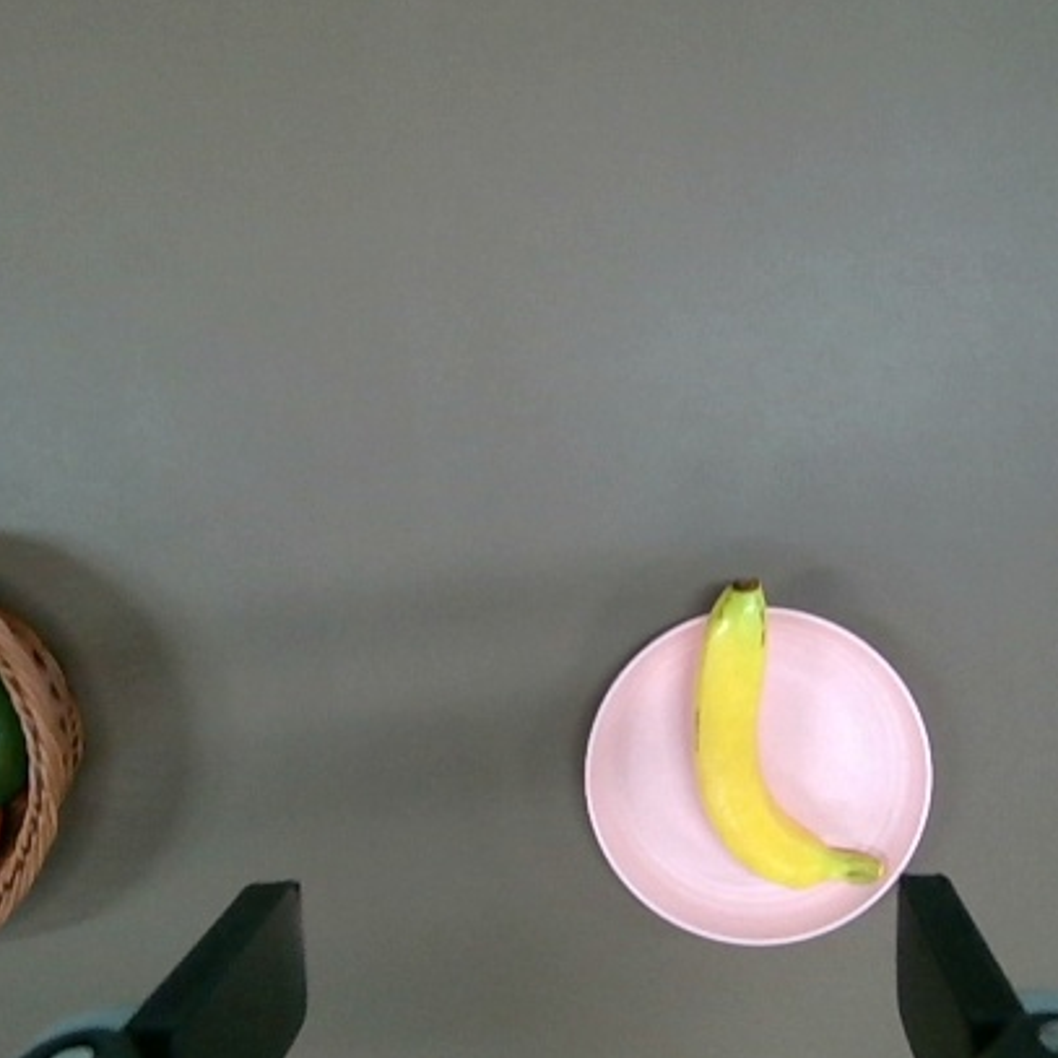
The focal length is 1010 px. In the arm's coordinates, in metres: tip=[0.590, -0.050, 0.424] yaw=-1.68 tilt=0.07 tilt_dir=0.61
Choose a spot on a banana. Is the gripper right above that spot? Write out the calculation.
Banana: at (760, 835)
Spot straight below the gripper: (677, 586)
Error right in the picture ≈ 0.046 m
Error up in the picture ≈ -0.139 m
Picture right, in the arm's axes = (cos(yaw), sin(yaw)) = (cos(-1.68), sin(-1.68)) = (-0.109, -0.994)
Picture up, in the arm's axes = (-sin(yaw), cos(yaw)) = (0.994, -0.109)
Move = error right × picture right + error up × picture up = 0.046 × (-0.109, -0.994) + (-0.139) × (0.994, -0.109) = (-0.143, -0.031) m
Target = tip + move = (0.590, -0.050) + (-0.143, -0.031) = (0.447, -0.081) m
Length of the move = √((-0.143)² + (-0.031)²) = 0.146 m
Lined up (within 0.02 m)? 0.146 ≥ 0.02, so no
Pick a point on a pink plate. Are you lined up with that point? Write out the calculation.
Pink plate: at (848, 765)
Spot straight below the gripper: (677, 586)
Error right in the picture ≈ 0.100 m
Error up in the picture ≈ -0.106 m
Picture right, in the arm's axes = (cos(yaw), sin(yaw)) = (cos(-1.68), sin(-1.68)) = (-0.109, -0.994)
Picture up, in the arm's axes = (-sin(yaw), cos(yaw)) = (0.994, -0.109)
Move = error right × picture right + error up × picture up = 0.100 × (-0.109, -0.994) + (-0.106) × (0.994, -0.109) = (-0.116, -0.088) m
Target = tip + move = (0.590, -0.050) + (-0.116, -0.088) = (0.474, -0.138) m
Length of the move = √((-0.116)² + (-0.088)²) = 0.146 m
Lined up (within 0.02 m)? 0.146 ≥ 0.02, so no
